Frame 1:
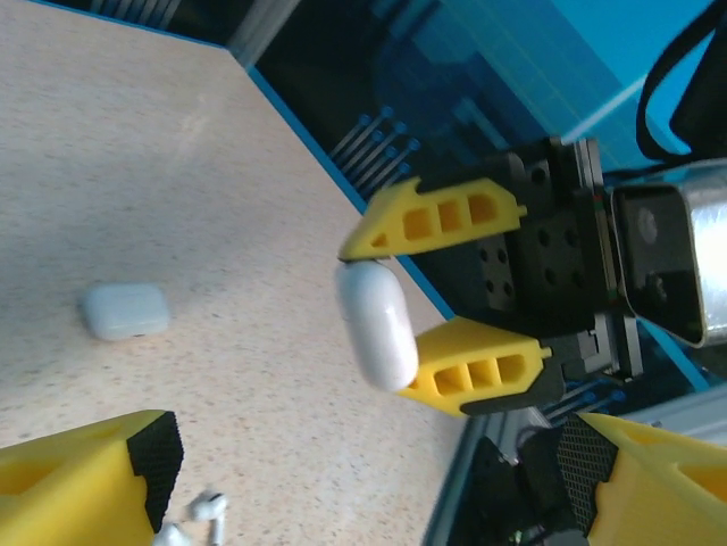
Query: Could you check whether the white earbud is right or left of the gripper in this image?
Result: Left.
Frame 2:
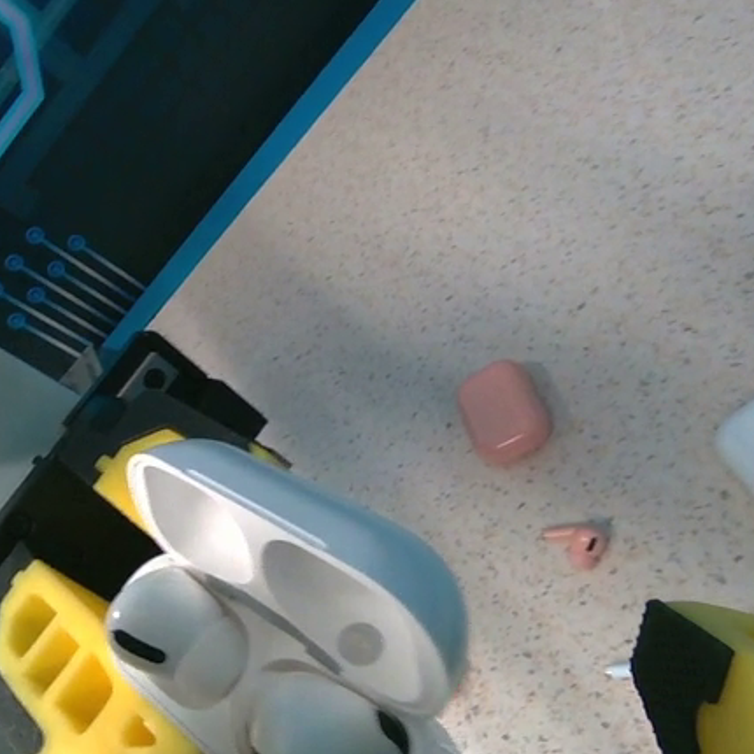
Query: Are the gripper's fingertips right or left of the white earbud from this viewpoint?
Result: Right.
